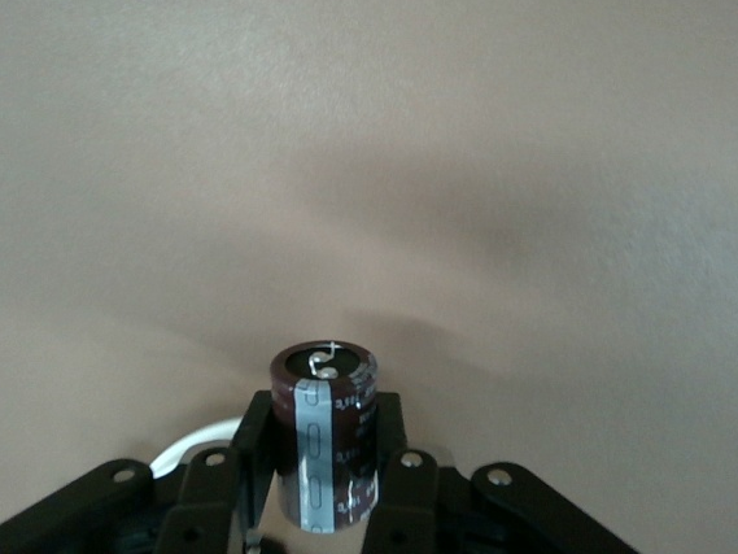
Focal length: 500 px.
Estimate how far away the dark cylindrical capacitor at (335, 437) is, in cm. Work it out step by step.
True span: about 2.6 cm
Edge pixels: (279, 437), (374, 437)
Apparent span = 374 - 279 = 95 px
Depth = focal length * true span / apparent span = 500 * 2.6 / 95 = 13.7 cm
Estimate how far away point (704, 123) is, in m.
0.179
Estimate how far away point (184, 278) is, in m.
0.210
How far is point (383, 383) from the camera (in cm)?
21.1
